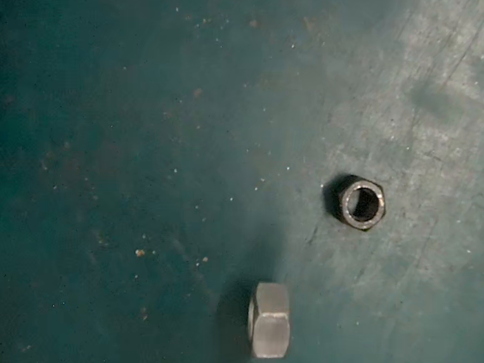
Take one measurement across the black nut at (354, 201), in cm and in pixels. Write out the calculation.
Real size: about 2.0 cm
Opposite edges: (334, 192), (384, 214)
Apparent size = sqrt((384 - 334)^2 + (214 - 192)^2) = 55 px
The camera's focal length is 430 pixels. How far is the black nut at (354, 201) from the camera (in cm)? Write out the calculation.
Distance from the camera = focal length * real size / apparent size = 430 * 2.0 / 55 = 15.6 cm
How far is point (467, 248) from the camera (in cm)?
17.5
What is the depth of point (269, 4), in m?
0.161
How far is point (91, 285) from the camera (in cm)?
15.5
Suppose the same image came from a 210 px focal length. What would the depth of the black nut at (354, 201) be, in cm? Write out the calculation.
Distance from the camera = focal length * real size / apparent size = 210 * 2.0 / 55 = 7.6 cm
